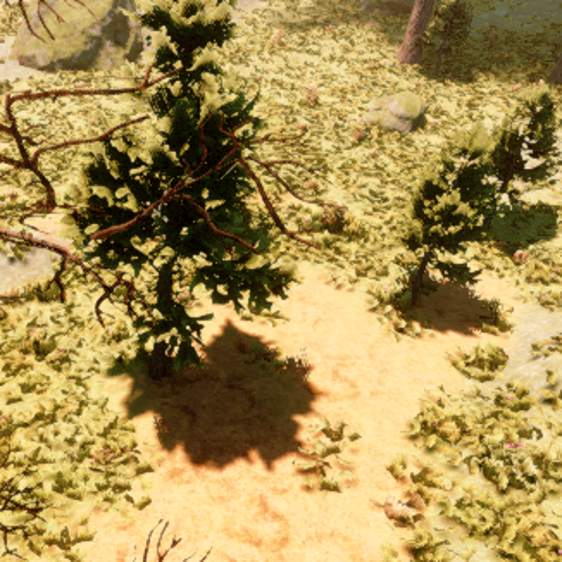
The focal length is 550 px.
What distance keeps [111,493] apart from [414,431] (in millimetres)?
4503

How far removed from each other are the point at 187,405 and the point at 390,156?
1137 cm

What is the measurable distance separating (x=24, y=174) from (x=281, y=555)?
479 inches

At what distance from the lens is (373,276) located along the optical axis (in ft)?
41.5

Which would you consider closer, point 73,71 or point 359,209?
point 359,209

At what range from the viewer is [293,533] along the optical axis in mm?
7033

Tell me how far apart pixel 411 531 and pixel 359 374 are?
305 cm

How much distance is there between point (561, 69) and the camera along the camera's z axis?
22.5 m

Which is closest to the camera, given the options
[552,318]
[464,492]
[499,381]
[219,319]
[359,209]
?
[464,492]

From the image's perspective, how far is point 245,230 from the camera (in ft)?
44.3

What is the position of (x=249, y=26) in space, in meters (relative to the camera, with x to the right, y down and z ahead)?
(-1.79, -12.93, 28.09)

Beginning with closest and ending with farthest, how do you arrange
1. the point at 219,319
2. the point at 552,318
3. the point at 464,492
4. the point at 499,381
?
the point at 464,492 < the point at 499,381 < the point at 219,319 < the point at 552,318

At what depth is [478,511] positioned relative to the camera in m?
7.18

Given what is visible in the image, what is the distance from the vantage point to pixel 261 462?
7974 millimetres

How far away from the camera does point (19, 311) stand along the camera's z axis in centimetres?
1047

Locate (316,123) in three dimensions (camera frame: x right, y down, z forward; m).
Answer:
(1.07, -5.38, 19.16)

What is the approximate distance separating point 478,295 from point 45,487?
9.56 meters

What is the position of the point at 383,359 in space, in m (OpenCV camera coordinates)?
(1.77, 1.41, 10.32)

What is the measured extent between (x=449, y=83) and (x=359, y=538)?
20.8 meters

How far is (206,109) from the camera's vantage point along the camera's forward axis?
6.25 metres

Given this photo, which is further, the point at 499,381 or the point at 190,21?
the point at 499,381

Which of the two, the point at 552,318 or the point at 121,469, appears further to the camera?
the point at 552,318

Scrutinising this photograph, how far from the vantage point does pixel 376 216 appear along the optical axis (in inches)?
582
